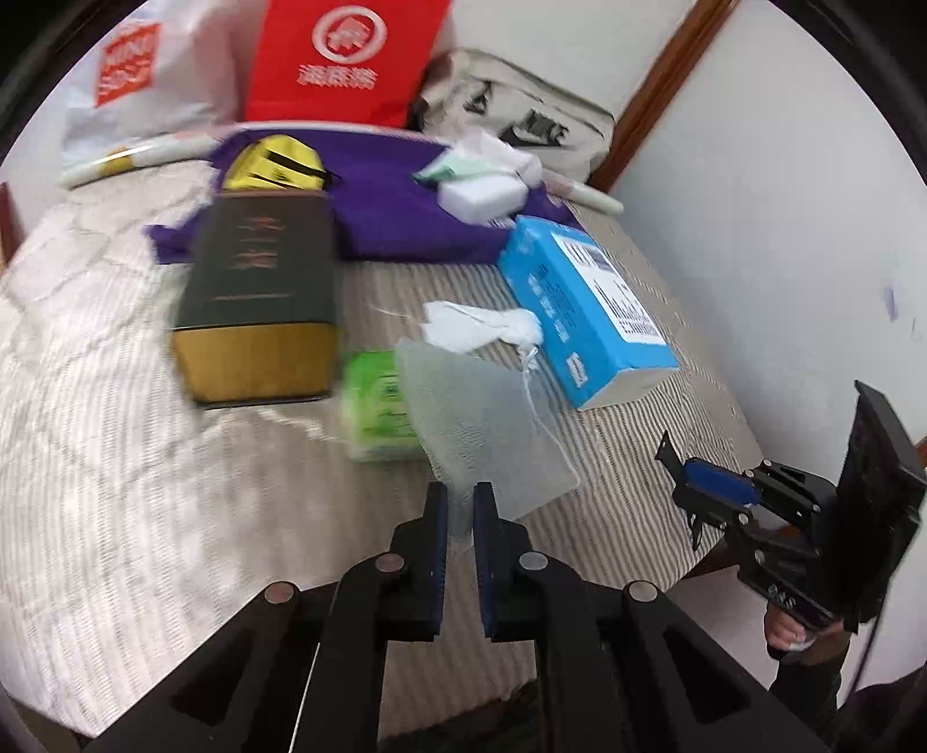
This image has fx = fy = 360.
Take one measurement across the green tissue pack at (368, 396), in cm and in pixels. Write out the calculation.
Real span ~ 5.7 cm
Edge pixels: (356, 353), (386, 460)
Span in the image = sqrt((386 - 356)**2 + (460 - 353)**2) = 111 px
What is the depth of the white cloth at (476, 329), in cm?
25.5
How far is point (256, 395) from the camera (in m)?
0.160
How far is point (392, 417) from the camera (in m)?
0.167
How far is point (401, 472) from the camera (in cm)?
18.0
